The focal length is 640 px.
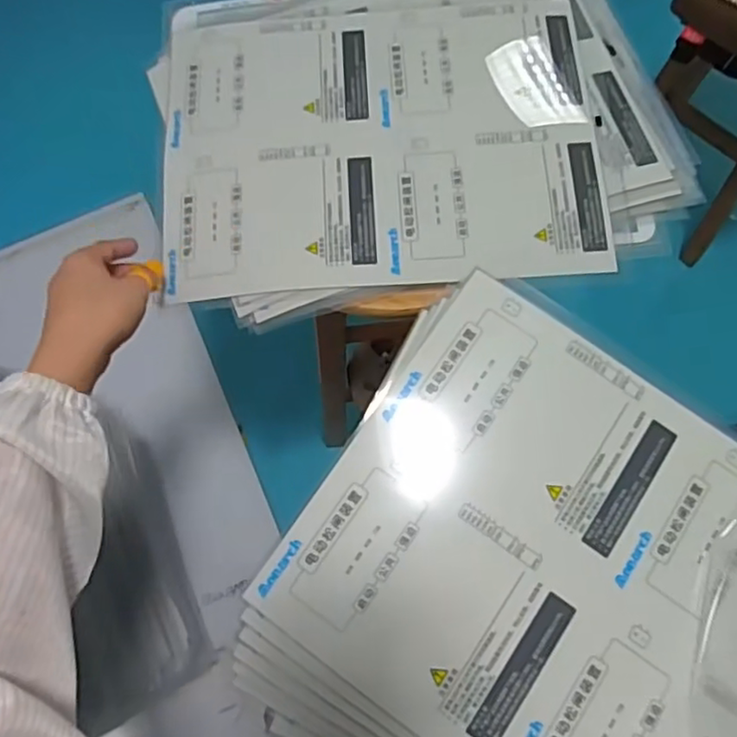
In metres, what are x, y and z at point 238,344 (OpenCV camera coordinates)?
(-0.219, -0.041, 1.082)

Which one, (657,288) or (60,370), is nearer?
(60,370)

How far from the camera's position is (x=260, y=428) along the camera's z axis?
1.093m

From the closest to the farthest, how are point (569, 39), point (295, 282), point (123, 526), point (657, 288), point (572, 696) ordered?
point (572, 696) < point (295, 282) < point (569, 39) < point (123, 526) < point (657, 288)

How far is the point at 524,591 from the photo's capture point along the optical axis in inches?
15.97

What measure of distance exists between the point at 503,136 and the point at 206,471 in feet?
2.856

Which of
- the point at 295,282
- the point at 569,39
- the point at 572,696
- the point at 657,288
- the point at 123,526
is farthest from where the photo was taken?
the point at 657,288

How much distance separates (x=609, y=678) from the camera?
39.5 cm

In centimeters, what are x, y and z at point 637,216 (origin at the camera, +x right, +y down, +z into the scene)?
(22.3, -12.6, 52.1)

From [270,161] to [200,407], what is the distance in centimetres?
72.7

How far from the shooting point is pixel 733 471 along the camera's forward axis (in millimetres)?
429

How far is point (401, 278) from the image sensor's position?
507mm

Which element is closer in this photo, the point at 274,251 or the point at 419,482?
the point at 419,482

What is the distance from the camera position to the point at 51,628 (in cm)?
35.3

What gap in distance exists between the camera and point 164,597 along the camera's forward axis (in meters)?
0.887

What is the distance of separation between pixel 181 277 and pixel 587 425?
0.340 m

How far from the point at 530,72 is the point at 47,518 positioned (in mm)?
507

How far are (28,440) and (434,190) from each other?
0.349 metres

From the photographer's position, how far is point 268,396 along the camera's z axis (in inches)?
41.97

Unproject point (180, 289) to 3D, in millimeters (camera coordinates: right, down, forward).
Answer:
(-155, -66, 533)

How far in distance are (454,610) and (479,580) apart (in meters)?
0.025

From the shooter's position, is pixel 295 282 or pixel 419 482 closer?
pixel 419 482

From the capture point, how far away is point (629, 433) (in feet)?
1.421
